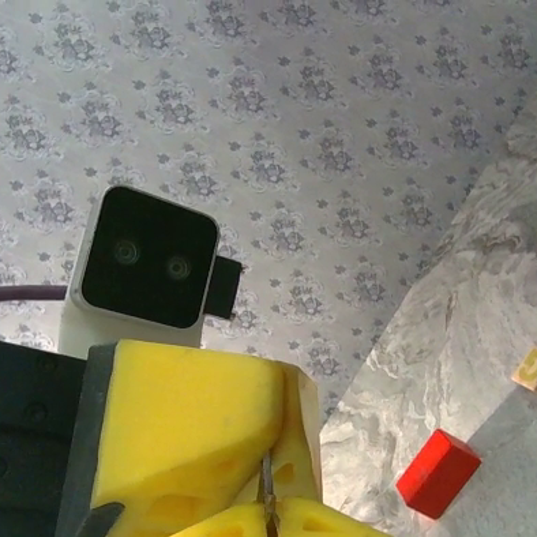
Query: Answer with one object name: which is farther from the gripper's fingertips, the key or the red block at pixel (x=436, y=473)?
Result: the red block
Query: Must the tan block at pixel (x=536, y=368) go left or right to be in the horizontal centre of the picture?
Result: left
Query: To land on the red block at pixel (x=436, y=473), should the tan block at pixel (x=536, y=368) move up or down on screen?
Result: down
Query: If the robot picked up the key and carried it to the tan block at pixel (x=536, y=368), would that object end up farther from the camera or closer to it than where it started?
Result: farther
